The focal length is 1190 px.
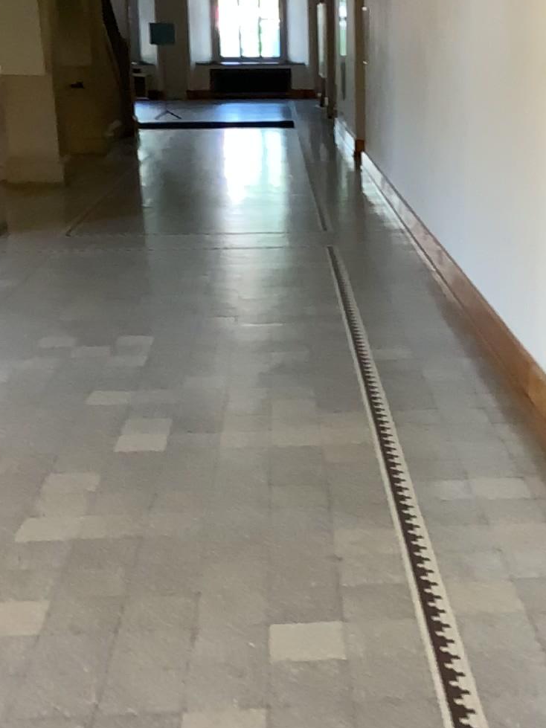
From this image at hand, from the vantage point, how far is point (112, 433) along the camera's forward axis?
4722mm

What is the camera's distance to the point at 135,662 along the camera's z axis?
9.95 feet

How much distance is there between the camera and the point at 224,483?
4.20 m

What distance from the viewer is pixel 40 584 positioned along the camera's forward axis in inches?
137

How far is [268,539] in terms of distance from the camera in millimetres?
3728

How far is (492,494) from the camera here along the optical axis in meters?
4.03

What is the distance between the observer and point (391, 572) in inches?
136
